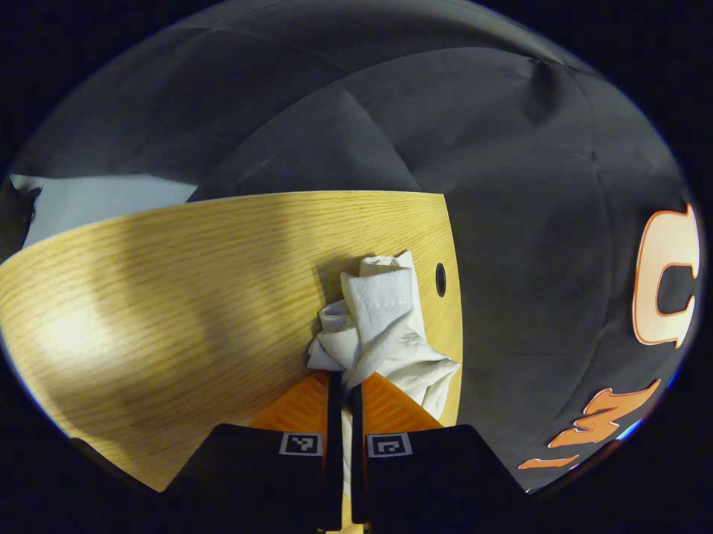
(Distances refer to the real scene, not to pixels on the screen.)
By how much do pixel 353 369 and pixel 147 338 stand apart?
0.099 meters

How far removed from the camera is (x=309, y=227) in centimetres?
13.2

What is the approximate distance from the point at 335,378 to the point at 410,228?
7.35 inches

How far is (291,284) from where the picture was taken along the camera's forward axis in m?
0.118

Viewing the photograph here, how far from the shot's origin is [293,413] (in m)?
0.080

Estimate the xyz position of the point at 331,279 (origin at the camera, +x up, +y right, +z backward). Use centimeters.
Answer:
(-0.9, -1.5, -14.2)

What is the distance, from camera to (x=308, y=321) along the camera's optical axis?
124 millimetres

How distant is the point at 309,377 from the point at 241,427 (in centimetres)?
5.6

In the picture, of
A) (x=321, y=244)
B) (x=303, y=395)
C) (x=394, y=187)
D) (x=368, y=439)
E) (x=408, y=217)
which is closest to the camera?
(x=368, y=439)

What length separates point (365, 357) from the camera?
11.4cm

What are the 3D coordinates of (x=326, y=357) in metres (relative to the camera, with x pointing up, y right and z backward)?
(-0.055, -0.016, -0.117)

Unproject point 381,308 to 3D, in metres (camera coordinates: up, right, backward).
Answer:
(-0.026, 0.014, -0.125)

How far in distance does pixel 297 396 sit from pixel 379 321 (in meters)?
0.062

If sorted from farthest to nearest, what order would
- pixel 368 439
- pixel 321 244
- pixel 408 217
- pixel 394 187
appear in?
pixel 394 187
pixel 408 217
pixel 321 244
pixel 368 439

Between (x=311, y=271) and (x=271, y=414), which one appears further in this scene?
(x=311, y=271)

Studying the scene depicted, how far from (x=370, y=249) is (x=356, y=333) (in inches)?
3.23

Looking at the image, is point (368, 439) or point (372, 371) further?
point (372, 371)

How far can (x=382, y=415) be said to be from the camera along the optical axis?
0.267 feet

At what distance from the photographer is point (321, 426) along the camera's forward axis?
0.238ft

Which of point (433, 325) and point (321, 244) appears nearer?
point (321, 244)

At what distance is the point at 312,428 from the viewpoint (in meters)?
0.070

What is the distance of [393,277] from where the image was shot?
0.131 meters

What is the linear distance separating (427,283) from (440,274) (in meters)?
0.057
